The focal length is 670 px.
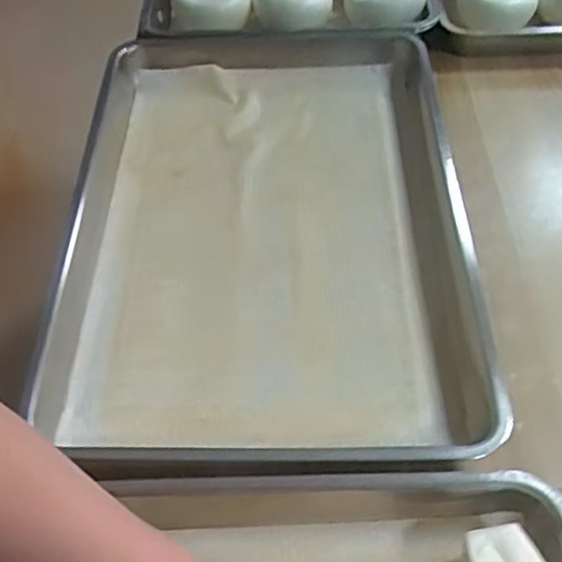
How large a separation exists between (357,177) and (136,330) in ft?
0.993

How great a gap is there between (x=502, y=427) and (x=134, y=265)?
40.0cm

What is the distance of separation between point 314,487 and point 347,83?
579 millimetres

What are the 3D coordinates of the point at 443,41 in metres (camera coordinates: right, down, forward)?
(0.216, -0.315, 0.938)

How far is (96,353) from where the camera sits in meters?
0.618

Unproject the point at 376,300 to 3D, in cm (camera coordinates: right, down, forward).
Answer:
(9.3, 2.0, 66.1)

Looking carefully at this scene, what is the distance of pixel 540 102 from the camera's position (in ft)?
2.956

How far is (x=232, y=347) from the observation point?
634 mm

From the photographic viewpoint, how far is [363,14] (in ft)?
3.090

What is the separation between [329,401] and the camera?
1.945 ft

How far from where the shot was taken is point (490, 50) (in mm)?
954

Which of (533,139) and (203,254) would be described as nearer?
(203,254)

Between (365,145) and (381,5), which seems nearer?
(365,145)

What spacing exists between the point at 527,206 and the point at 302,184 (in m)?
0.255

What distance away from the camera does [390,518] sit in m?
0.499

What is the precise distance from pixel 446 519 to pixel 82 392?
1.067 ft

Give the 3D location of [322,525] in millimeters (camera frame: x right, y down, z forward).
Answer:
(32, 187, 496)

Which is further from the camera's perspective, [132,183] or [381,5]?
[381,5]

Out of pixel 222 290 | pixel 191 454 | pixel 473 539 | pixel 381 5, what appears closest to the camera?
pixel 473 539

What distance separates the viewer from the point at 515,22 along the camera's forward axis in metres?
0.944

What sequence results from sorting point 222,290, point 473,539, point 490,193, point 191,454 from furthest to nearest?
point 490,193, point 222,290, point 191,454, point 473,539

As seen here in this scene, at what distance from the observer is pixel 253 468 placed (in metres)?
0.495

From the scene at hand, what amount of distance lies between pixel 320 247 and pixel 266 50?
364mm
